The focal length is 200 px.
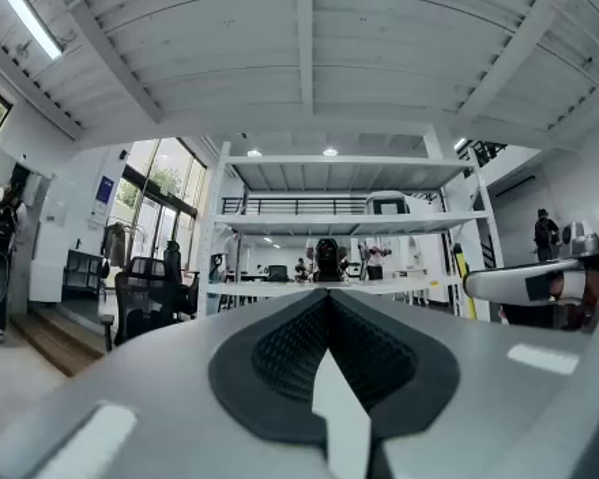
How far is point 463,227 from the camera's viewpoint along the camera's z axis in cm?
154.7

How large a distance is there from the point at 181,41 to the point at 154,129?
1250 millimetres

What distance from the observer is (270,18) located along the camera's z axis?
0.97 metres

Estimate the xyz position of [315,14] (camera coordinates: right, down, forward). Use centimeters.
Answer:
(6.1, -161.7, 93.2)

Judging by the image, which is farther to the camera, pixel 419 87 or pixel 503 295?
pixel 419 87

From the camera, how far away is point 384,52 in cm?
118.7

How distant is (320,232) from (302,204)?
4681 millimetres

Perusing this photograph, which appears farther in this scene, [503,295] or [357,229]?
[357,229]

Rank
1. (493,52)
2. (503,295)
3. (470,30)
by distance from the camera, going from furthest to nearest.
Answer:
(493,52) > (470,30) > (503,295)

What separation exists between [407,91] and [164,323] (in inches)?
123.01

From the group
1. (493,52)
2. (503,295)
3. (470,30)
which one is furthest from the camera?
(493,52)

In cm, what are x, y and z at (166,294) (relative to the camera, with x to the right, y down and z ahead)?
(-110.4, 49.4, 162.1)

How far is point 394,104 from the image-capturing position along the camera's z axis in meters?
1.78

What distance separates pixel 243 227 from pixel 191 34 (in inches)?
65.70

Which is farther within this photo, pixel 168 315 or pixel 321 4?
pixel 168 315

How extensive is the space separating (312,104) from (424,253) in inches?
152.98

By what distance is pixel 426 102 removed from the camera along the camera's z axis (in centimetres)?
168.3

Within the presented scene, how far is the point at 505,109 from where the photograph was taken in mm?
1483

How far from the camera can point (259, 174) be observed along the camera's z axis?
1538mm

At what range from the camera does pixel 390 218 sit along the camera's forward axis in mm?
1163

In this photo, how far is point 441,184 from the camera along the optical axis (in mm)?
1609

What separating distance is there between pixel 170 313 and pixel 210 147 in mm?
5693

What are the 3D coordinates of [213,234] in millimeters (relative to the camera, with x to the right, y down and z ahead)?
(-523, -17, 1225)
